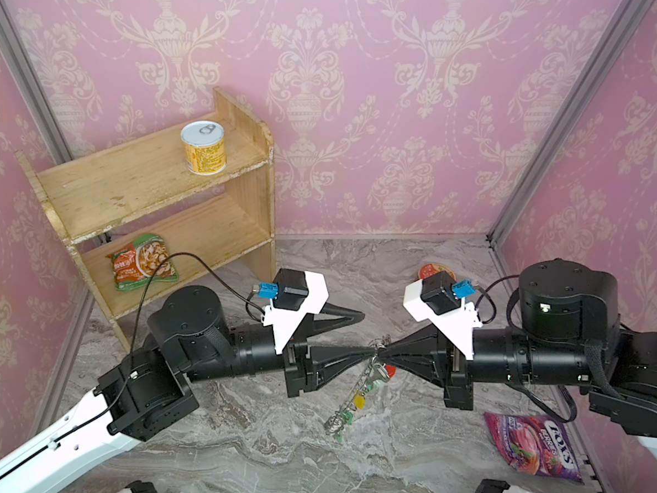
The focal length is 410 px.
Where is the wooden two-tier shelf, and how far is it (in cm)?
(147, 218), 68.9 cm
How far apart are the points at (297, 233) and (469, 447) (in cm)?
72.5
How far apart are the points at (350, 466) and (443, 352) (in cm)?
49.4
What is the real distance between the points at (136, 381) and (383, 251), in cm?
92.3
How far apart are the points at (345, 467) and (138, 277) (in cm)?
57.3
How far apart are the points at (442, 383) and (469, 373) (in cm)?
4.1
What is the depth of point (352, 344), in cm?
100.1
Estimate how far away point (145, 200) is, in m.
0.698
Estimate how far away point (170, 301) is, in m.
0.396
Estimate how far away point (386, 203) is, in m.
1.177
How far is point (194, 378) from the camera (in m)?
0.447
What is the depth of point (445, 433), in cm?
86.1
